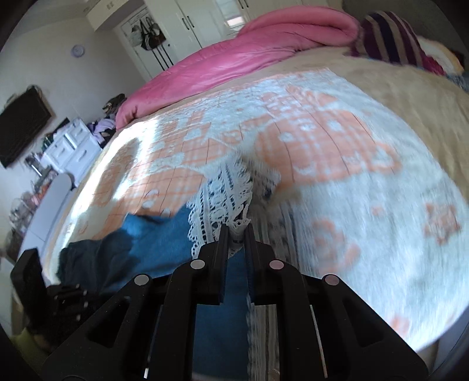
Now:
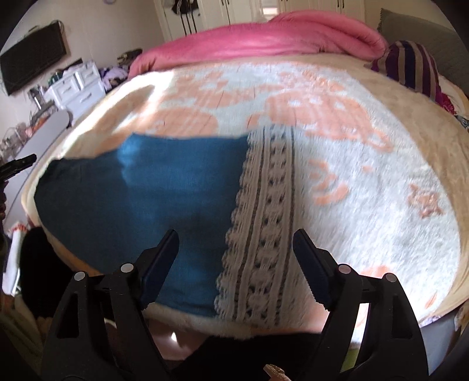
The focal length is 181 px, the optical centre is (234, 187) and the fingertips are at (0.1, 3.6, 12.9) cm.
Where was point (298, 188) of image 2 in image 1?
[305, 267]
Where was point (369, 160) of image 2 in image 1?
[378, 197]
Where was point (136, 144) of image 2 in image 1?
[136, 226]
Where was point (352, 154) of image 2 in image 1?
[359, 196]
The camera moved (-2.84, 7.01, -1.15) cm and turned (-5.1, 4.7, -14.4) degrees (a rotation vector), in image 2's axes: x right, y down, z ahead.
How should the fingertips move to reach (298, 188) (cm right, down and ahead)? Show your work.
Same point in image 1: (305, 267)
Lens distortion: too large to triangulate
Depth ~ 17.1 cm
Right of the camera ~ 6.4 cm
Down from the camera ~ 0.1 cm
Offset = (right, down, depth) - fingertips = (6.4, 0.1, 17.1) - (0.1, 3.6, 12.9) = (6.3, -3.5, 4.2) cm
Between the fingers? no
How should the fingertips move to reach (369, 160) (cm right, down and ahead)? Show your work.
Same point in image 1: (378, 197)
Lens distortion: too large to triangulate
Depth ~ 18.2 cm
Right of the camera ~ 17.3 cm
Down from the camera ~ -3.4 cm
Offset = (right, down, depth) - fingertips = (17.3, -3.4, 18.2) - (0.1, 3.6, 12.9) = (17.2, -7.0, 5.3) cm
Between the fingers? no
